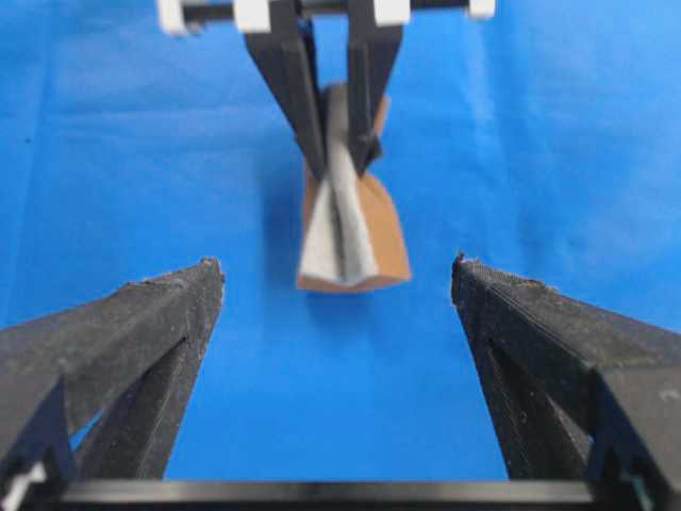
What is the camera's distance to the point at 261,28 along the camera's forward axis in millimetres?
250

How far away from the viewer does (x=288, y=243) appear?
370mm

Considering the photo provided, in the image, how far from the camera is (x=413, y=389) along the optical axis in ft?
1.099

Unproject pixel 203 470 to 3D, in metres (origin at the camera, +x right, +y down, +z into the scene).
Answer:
(-0.061, 0.106, 0.328)

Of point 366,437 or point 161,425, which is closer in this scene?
point 161,425

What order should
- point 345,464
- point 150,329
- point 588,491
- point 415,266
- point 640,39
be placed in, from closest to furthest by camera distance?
point 588,491, point 150,329, point 345,464, point 415,266, point 640,39

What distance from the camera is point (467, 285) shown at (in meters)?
0.152

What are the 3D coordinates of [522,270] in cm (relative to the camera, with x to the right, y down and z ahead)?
(10.2, 1.0, 35.4)

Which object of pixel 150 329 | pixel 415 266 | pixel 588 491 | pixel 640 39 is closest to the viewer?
pixel 588 491

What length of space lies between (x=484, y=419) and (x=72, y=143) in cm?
28.2

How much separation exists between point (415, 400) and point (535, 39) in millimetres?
231

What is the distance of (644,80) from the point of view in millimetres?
392

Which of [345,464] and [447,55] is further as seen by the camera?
[447,55]

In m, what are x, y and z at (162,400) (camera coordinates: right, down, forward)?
(-0.033, 0.030, 0.133)

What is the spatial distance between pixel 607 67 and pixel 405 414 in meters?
0.236

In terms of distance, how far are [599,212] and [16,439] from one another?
33.4 cm

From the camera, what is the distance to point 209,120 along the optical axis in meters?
0.404

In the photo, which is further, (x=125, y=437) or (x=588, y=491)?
(x=125, y=437)

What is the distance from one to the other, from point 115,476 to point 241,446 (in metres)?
0.216

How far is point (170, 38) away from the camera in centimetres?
42.9

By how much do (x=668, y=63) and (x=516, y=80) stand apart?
0.090 metres

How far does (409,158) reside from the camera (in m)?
0.385

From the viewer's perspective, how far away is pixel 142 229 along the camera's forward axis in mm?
380
